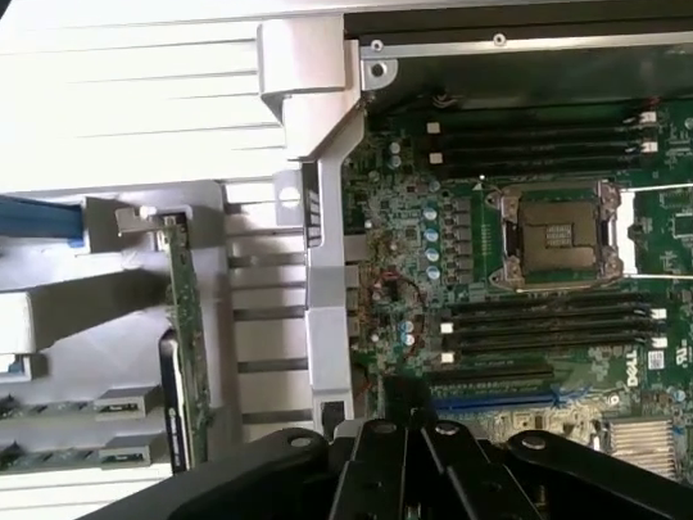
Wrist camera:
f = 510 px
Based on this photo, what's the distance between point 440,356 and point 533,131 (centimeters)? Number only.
17.2
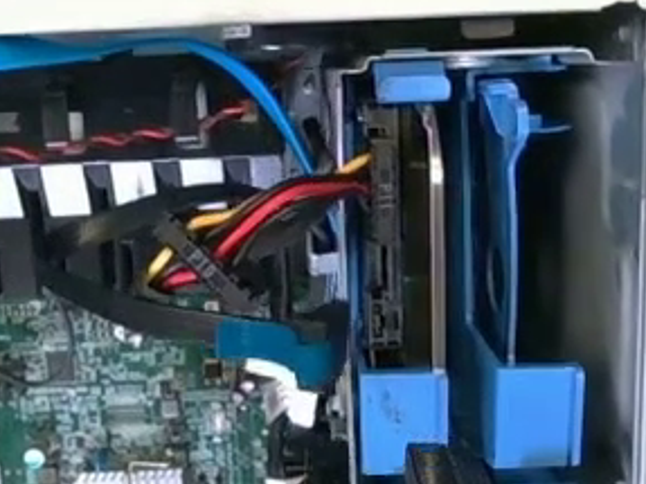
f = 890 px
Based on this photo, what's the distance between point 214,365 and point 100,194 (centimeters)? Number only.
11.4
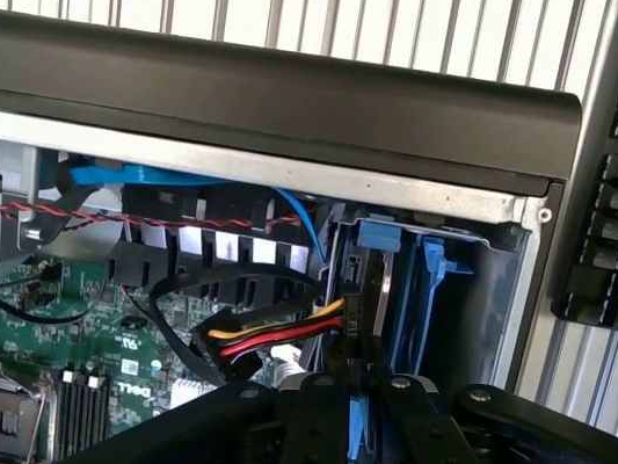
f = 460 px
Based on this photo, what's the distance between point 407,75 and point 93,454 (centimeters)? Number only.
14.2
